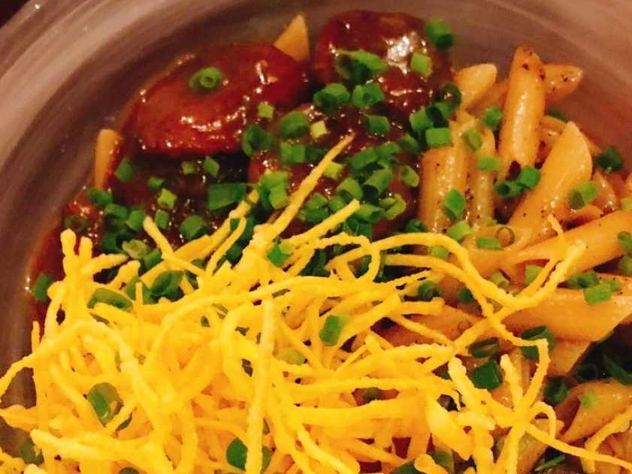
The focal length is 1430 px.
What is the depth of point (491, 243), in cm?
35.7
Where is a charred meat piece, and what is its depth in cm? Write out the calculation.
Pixel: (214, 99)
Edges: (131, 135), (297, 62)
Apparent size = √((297 - 131)² + (135 - 62)²) = 181 px
Actual size ≈ 4.8 cm
Distance from the camera = focal length × actual size / apparent size = 1430 × 4.8 / 181 = 37.9 cm
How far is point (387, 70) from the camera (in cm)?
37.5
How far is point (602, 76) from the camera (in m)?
0.399
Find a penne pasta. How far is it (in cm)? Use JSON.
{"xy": [627, 396], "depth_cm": 35.9}
